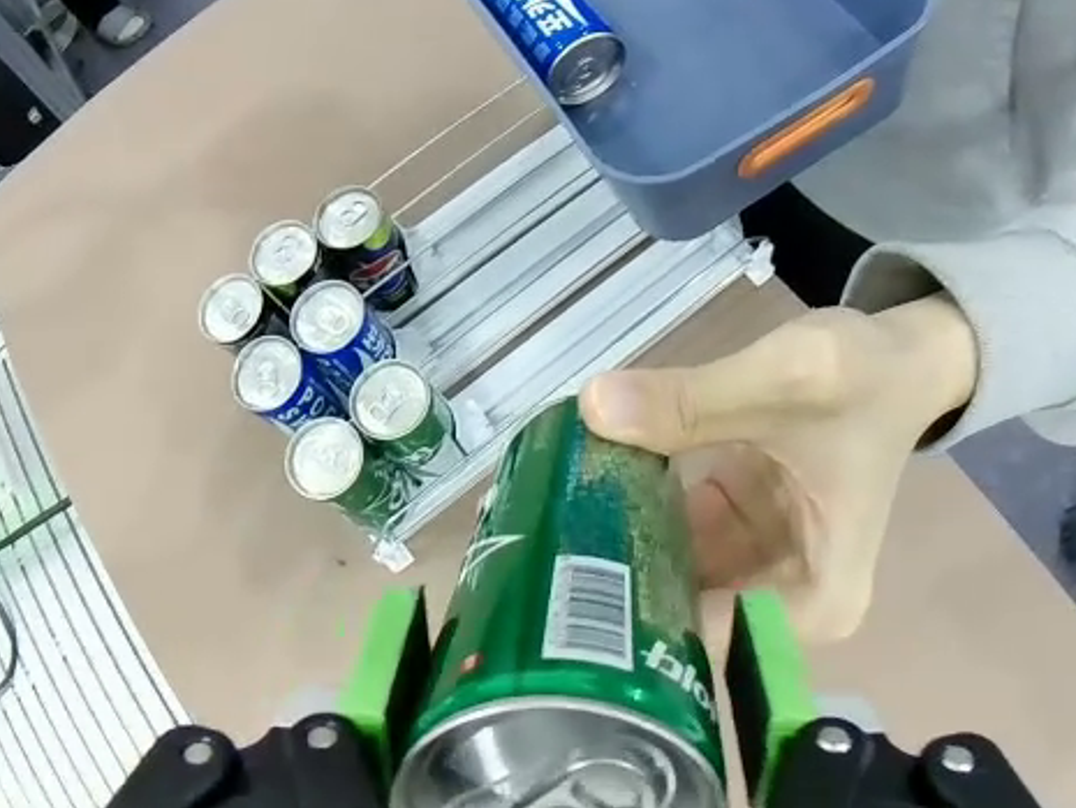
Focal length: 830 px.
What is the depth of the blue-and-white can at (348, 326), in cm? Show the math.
Physical size ≈ 4.9 cm
Endpoints: (310, 358), (369, 309)
Size in the image = √((369 - 310)² + (358 - 309)²) = 77 px
Depth = focal length · physical size / size in the image = 830 · 4.9 / 77 = 52.8 cm
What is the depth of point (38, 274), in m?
0.740
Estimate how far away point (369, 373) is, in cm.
51.1
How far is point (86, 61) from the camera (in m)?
1.973
